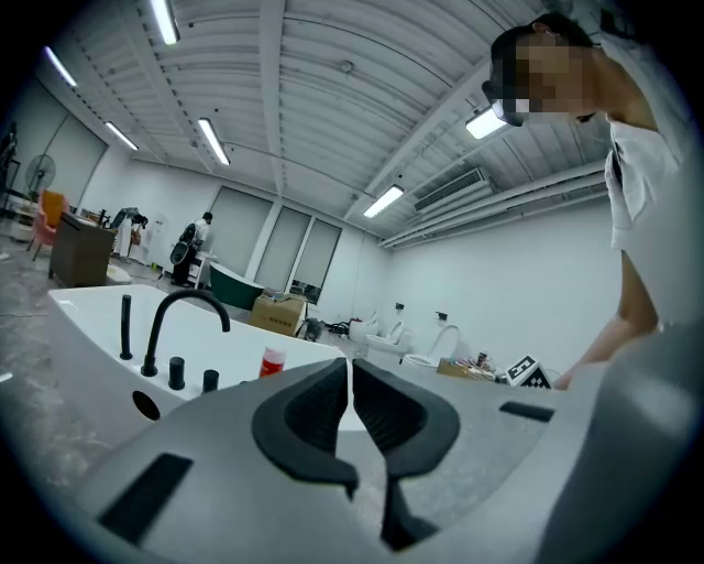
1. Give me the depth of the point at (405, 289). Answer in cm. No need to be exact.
Estimated at 365 centimeters.
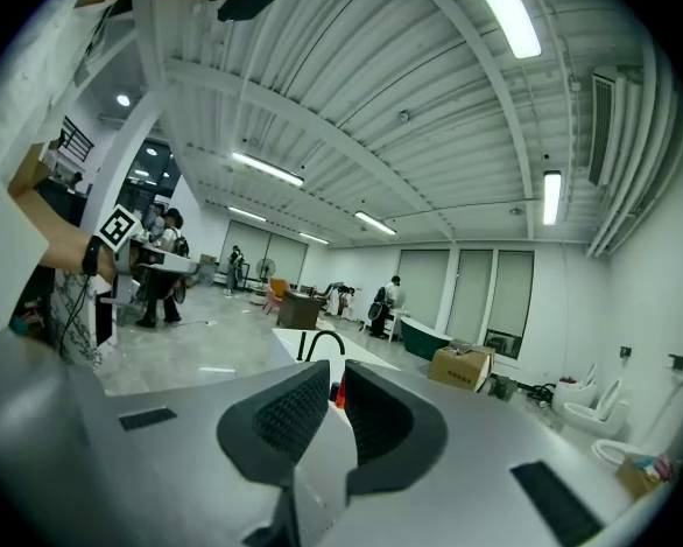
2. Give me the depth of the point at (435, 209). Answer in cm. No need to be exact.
Estimated at 293 centimeters.
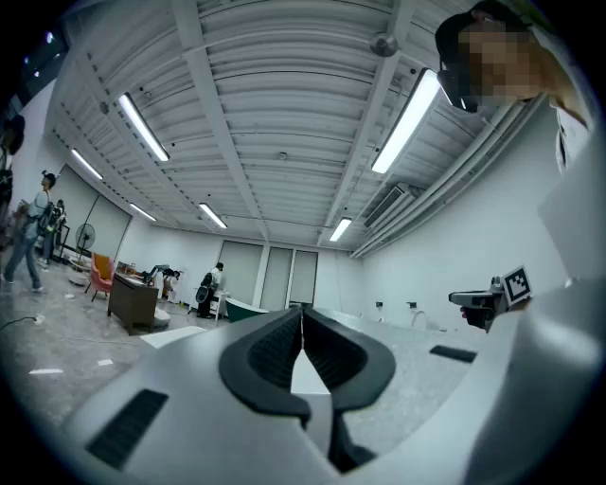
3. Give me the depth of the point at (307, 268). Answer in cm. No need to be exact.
Estimated at 472 centimeters.
